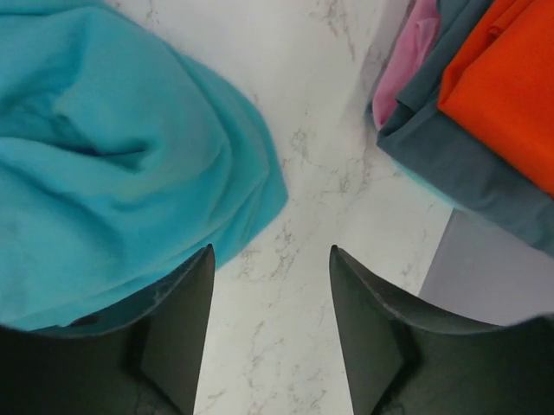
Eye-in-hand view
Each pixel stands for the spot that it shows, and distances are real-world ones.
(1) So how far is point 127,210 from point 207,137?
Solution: 6.8 cm
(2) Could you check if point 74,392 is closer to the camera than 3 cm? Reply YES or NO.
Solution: NO
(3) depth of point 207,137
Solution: 21.8 cm
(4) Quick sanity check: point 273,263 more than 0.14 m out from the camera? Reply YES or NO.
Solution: YES
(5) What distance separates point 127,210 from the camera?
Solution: 21.3 cm
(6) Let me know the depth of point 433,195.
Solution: 40.1 cm
